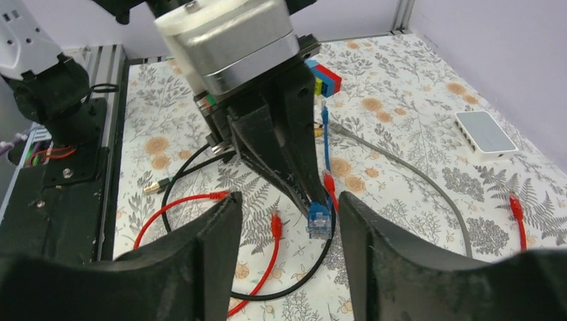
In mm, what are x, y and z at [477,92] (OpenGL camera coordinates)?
(410, 145, -647)

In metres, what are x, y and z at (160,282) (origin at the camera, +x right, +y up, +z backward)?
(-0.025, -0.025, -0.063)

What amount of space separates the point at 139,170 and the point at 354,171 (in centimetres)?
33.9

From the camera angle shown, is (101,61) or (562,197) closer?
(562,197)

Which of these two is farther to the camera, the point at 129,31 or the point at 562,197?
the point at 129,31

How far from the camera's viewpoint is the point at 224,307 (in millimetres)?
120

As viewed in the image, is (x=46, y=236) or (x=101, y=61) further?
(x=101, y=61)

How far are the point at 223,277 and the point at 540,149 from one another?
653mm

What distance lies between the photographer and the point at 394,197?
46.8 cm

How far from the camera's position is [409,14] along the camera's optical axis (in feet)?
2.737

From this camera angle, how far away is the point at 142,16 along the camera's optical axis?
2.320 feet

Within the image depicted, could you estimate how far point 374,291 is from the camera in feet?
0.292

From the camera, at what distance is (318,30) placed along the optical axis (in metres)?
0.835

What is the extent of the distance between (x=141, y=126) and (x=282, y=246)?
13.25 inches

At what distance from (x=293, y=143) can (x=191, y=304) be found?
0.136 metres

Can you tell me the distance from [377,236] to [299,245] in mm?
336

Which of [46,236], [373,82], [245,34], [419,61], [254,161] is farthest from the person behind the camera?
[419,61]

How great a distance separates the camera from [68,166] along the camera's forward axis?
18.97 inches

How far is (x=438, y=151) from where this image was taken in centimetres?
53.3

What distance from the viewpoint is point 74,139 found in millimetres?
496

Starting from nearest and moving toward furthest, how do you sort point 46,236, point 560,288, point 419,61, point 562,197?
point 560,288 → point 46,236 → point 562,197 → point 419,61

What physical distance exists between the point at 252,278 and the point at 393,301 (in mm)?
338

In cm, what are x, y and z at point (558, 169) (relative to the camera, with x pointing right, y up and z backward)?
(46.5, -1.5, -51.0)
